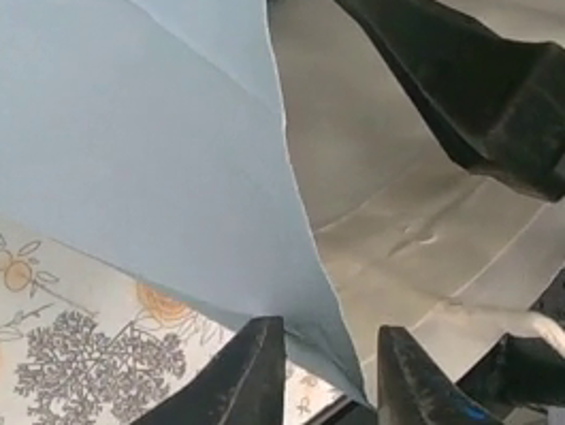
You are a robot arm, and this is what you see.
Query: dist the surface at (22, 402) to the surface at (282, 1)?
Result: 19.7 centimeters
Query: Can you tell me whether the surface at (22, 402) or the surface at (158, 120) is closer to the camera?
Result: the surface at (158, 120)
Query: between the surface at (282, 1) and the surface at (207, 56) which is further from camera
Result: the surface at (282, 1)
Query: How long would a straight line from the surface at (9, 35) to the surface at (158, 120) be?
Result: 4.1 centimeters
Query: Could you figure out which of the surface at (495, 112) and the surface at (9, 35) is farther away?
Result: the surface at (9, 35)
